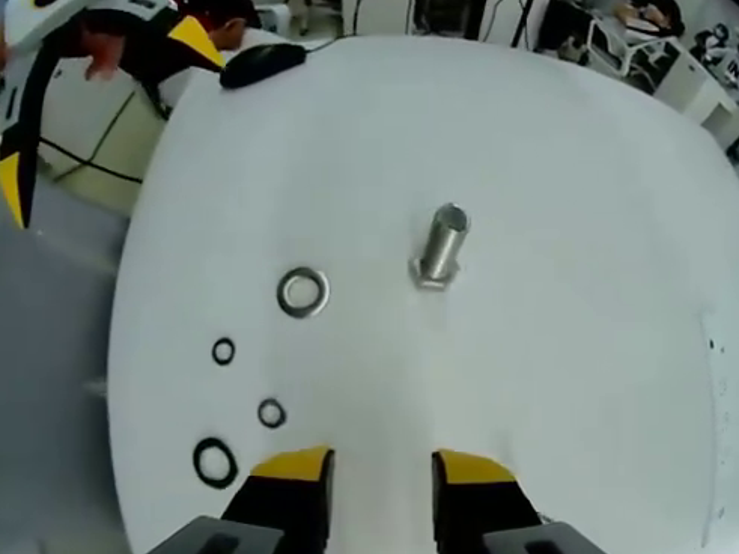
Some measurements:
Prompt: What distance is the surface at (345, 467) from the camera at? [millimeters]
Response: 164 mm

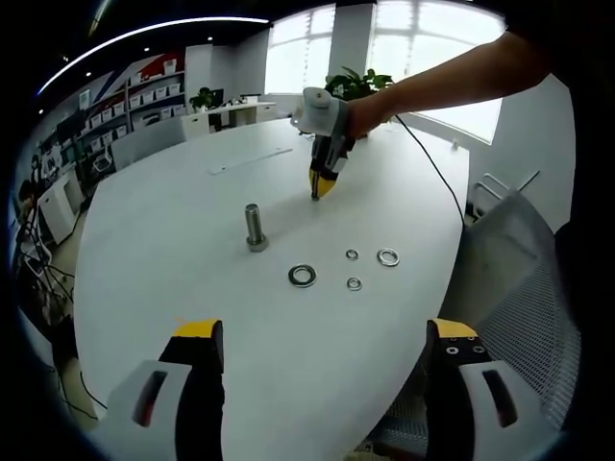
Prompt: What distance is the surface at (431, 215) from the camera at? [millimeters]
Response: 397 mm

